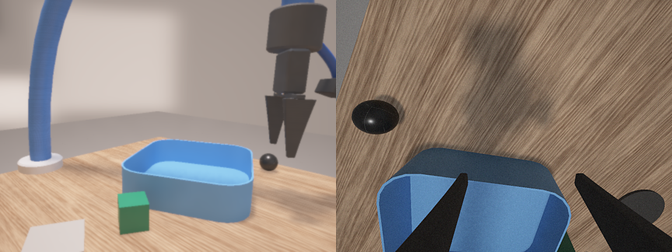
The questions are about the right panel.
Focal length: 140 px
Please report the left/right offset of the bin from the gripper. Roughly is fine. Use a full sentence.
=> Compared with the fingertips, the bin sits off to the side by 5 cm left.
Going 20 cm along the direction the fingers point: short of the coaster still? True or false?
=> false
How far from the tips of my gripper is the ball? Roughly is fine. Use a full sentence.
=> The gap between the jaw tips and the ball is about 16 cm.
How far sideways must you move the gripper to be aligned with the coaster? Roughly is fine. Use a full sentence.
=> With respect to the gripper tips, the lateral displacement of the coaster is 23 cm right.
Camera-to-bin range? Roughly is fine. Use a full sentence.
=> The bin has a depth from the camera of 22 cm.
How far do you have to raise or lower the gripper, in its own frame, to point straight at the bin? Roughly is fine. Use a full sentence.
=> Aligning the fingers with the bin, as seen in the wrist camera, takes a vertical move of 12 cm down.
